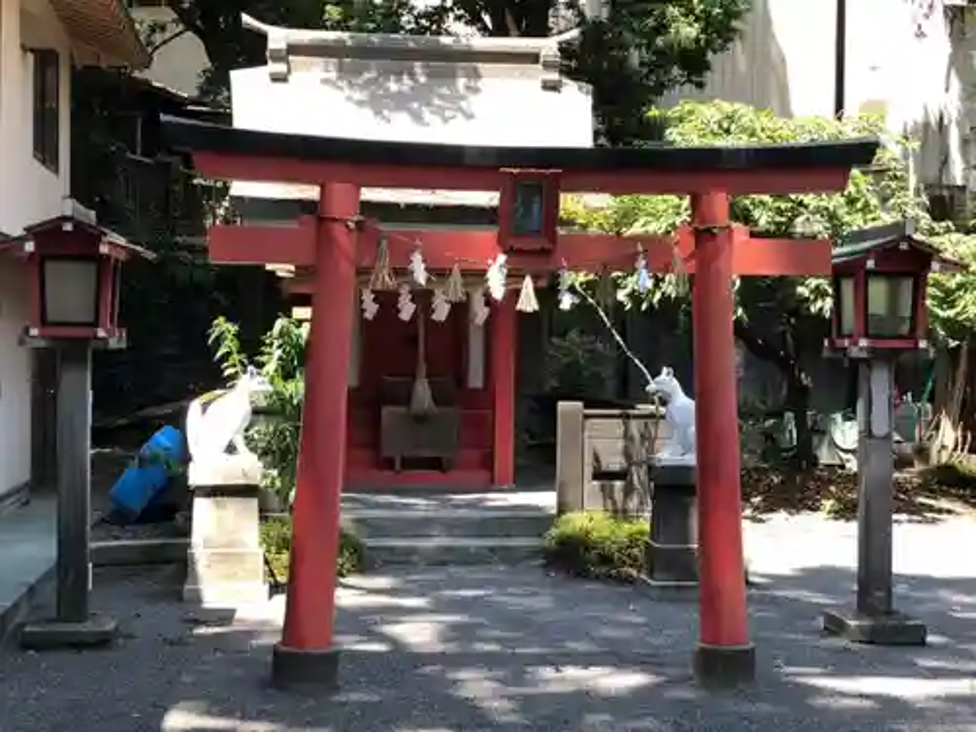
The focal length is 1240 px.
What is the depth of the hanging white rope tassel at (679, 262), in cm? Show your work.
Endpoints: (676, 235), (676, 297)
Physical size ≈ 40.5 cm
Apparent size = 297 - 235 = 62 px
Distance = focal length × physical size / apparent size = 1240 × 40.5 / 62 = 810.0 cm
